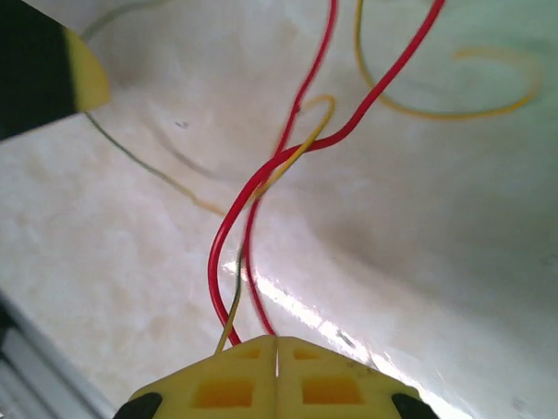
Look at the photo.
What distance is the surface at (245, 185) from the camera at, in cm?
The depth is 18.1 centimeters.
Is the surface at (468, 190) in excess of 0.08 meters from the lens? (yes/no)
yes
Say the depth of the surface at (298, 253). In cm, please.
Its depth is about 17.0 centimeters.
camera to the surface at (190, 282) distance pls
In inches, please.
The camera is 7.7 inches from the surface at (190, 282).
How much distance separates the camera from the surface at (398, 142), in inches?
The depth is 6.0 inches.
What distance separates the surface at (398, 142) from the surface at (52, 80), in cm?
roughly 14.3 centimeters
